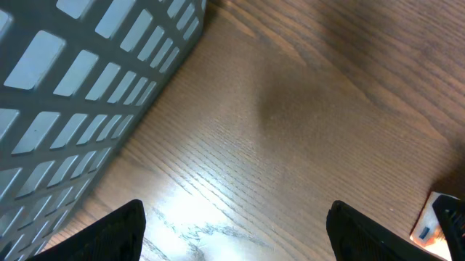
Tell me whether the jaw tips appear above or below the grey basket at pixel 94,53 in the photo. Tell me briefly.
In the photo, the jaw tips are below the grey basket at pixel 94,53.
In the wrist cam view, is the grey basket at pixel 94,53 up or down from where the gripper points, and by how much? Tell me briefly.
Around 5.5 centimeters up, I think.
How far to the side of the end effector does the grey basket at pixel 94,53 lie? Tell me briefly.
From here, 7.0 centimeters to the left.
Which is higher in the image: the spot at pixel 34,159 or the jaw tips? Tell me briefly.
The spot at pixel 34,159 is higher in the image.
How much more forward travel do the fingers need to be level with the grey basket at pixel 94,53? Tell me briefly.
Estimated 5.4 centimeters.
